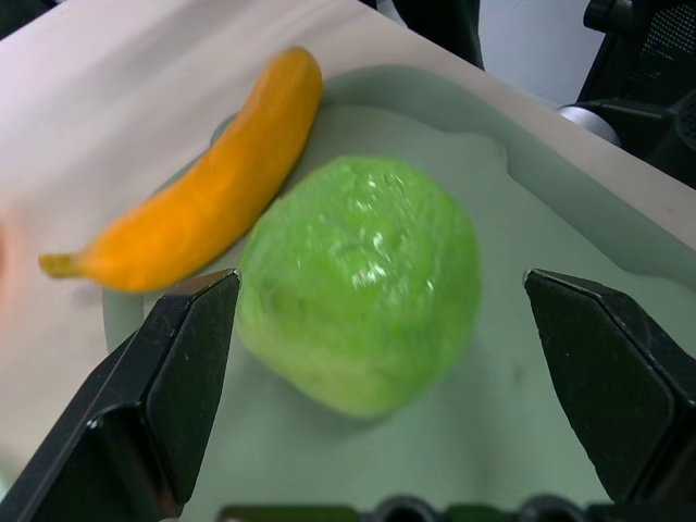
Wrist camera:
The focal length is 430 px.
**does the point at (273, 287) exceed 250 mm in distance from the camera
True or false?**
false

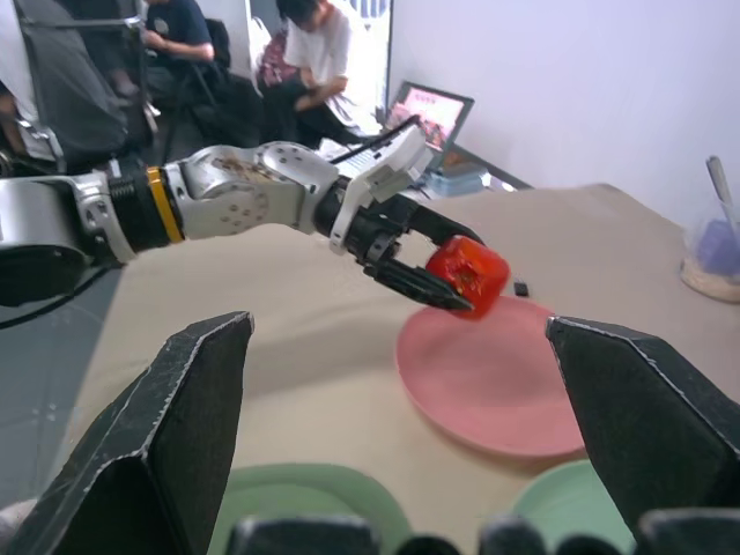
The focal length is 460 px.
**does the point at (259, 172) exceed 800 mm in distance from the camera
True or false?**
false

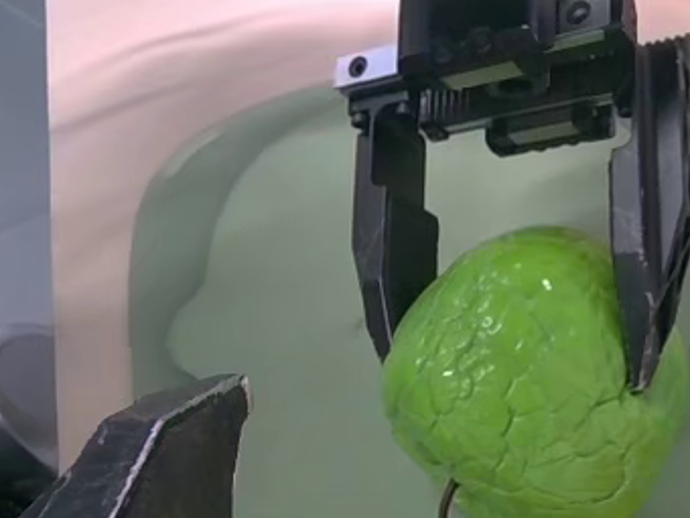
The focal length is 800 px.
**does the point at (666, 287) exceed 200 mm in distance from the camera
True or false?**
false

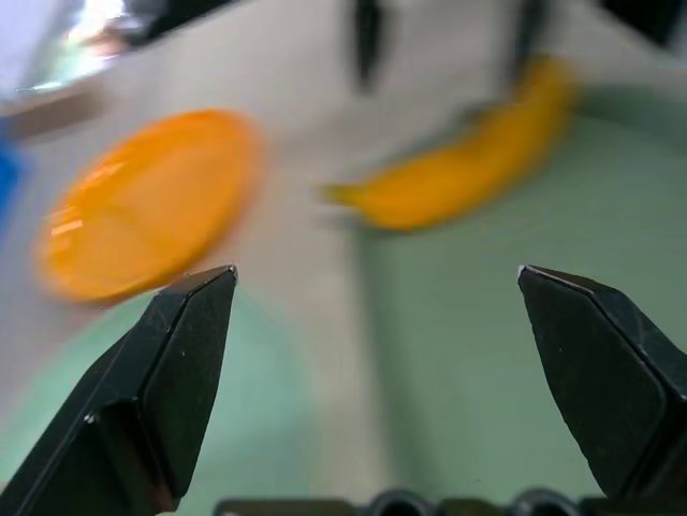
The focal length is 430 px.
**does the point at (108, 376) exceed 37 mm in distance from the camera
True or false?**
true

